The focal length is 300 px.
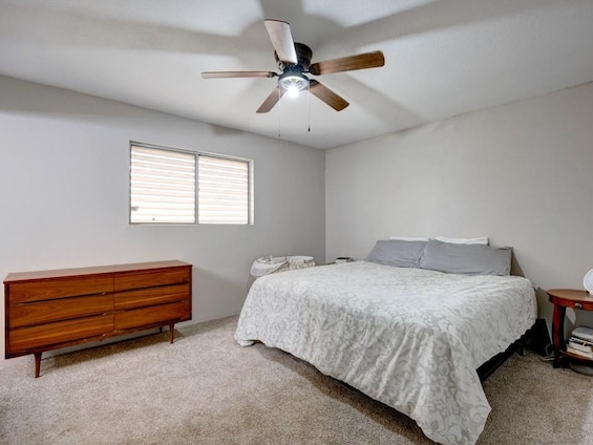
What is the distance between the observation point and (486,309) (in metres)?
1.91

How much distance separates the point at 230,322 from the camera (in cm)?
347

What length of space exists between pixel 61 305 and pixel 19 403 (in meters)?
0.64

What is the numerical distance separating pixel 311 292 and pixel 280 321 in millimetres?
408

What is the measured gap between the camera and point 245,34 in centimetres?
191

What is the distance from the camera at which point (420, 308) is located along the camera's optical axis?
176 centimetres

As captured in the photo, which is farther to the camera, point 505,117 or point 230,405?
point 505,117

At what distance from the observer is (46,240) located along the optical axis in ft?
8.60

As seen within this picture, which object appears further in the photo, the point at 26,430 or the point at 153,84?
the point at 153,84

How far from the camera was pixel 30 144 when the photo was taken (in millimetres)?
2555

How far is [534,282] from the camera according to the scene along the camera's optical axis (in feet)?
9.25

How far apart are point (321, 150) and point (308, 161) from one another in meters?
0.37

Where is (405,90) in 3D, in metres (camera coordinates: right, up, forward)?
(0.99, 1.19, 2.68)

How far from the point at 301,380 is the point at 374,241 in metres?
2.44

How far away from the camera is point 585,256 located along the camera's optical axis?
2.54m

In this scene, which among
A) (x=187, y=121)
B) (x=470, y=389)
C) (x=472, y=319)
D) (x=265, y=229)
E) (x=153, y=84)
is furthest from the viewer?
(x=265, y=229)

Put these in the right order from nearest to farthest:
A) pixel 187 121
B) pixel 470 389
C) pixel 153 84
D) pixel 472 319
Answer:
pixel 470 389, pixel 472 319, pixel 153 84, pixel 187 121

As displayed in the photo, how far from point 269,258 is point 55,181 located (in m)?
2.34

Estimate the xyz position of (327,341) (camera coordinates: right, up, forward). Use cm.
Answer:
(22, -82, 205)

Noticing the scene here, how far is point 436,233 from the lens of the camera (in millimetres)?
3545

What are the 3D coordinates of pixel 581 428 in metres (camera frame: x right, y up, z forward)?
(1.60, -1.16, 1.66)

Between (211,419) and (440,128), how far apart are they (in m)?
3.58
